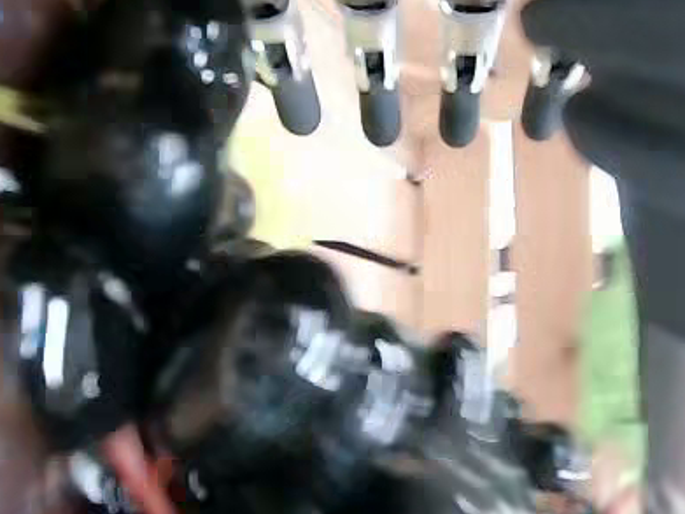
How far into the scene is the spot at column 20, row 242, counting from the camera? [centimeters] 7.0 centimeters, roughly.
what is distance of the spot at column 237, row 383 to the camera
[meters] 0.075 meters from the camera.
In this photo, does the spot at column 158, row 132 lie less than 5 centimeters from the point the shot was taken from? no
